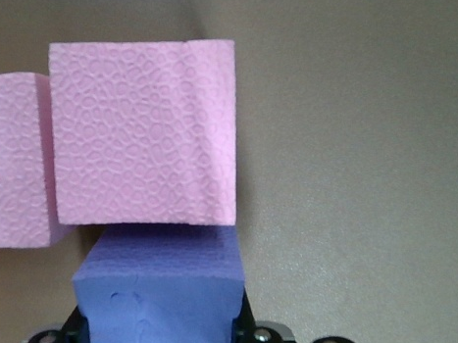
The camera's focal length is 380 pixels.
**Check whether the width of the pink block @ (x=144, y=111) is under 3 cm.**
No

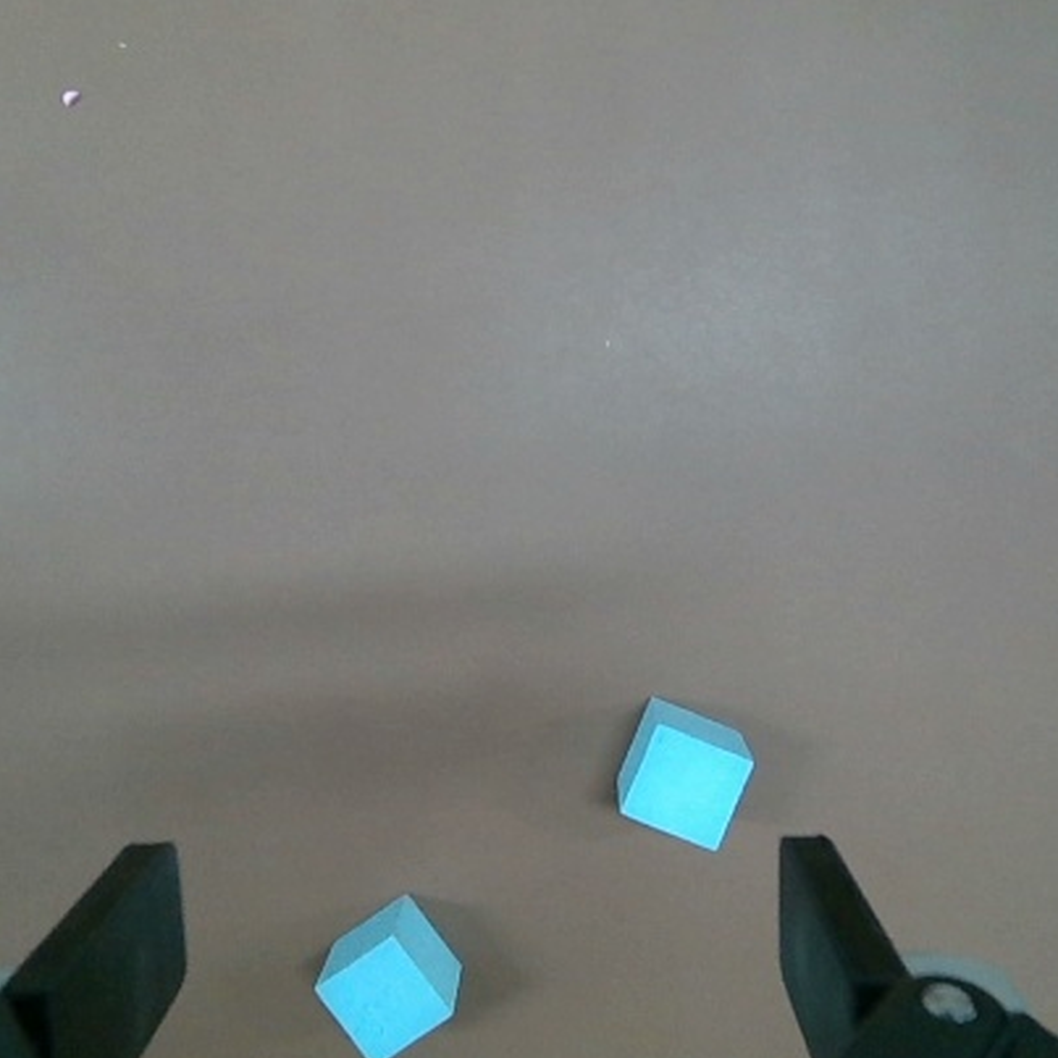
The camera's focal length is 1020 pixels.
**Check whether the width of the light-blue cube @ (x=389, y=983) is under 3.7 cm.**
No

